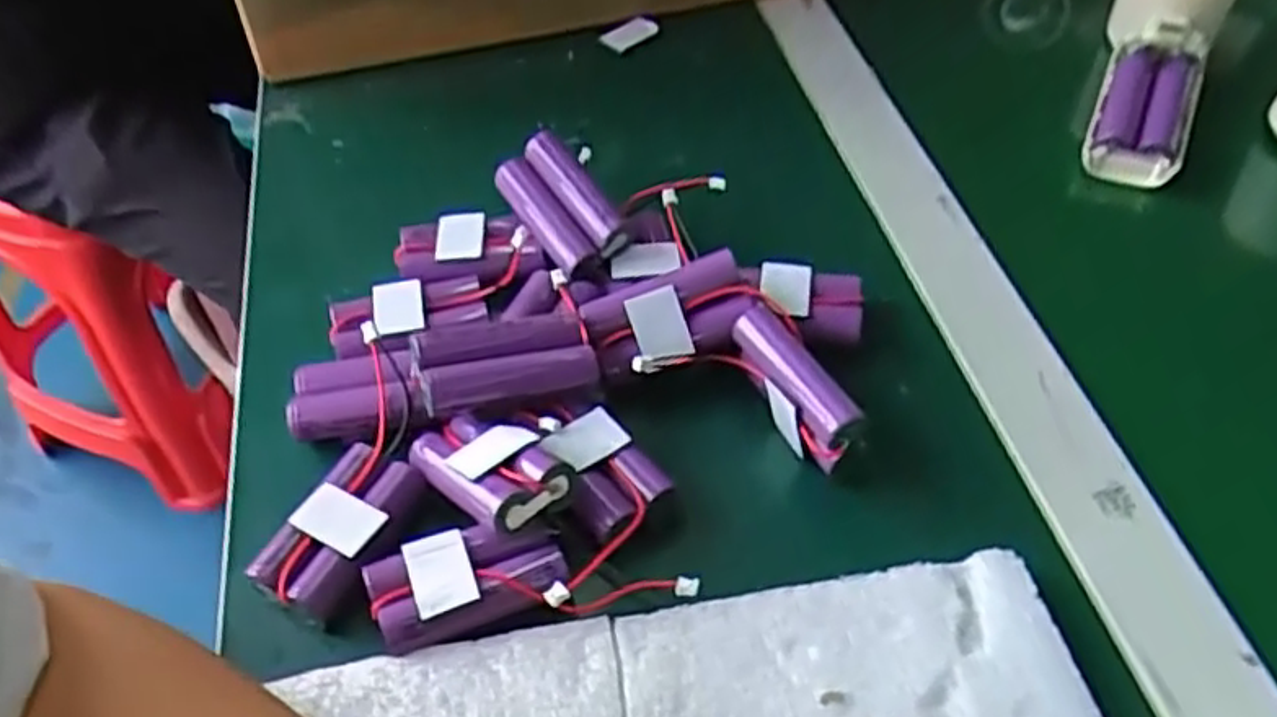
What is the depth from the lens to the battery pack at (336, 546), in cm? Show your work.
Edges: (397, 457), (283, 605)
Real size across the view ≈ 6.8 cm
Size in the image = √((397 − 283)² + (605 − 457)²) = 187 px
Focal length ≈ 980 px
Depth = focal length × real size / size in the image = 980 × 6.8 / 187 = 35.6 cm
